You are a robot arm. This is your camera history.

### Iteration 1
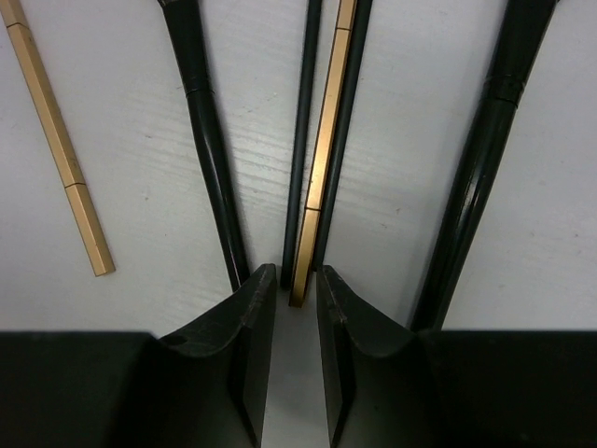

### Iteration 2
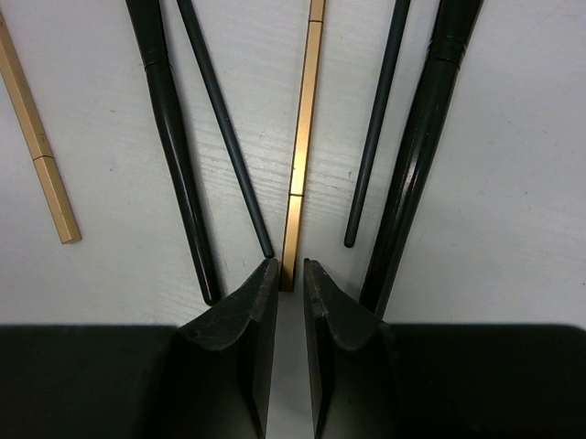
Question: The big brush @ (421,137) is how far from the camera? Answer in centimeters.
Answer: 14.1 centimeters

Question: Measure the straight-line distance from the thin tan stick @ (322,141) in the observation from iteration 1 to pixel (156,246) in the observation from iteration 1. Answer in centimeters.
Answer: 8.2 centimeters

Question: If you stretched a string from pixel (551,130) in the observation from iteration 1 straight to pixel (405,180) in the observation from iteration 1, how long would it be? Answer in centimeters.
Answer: 6.2 centimeters

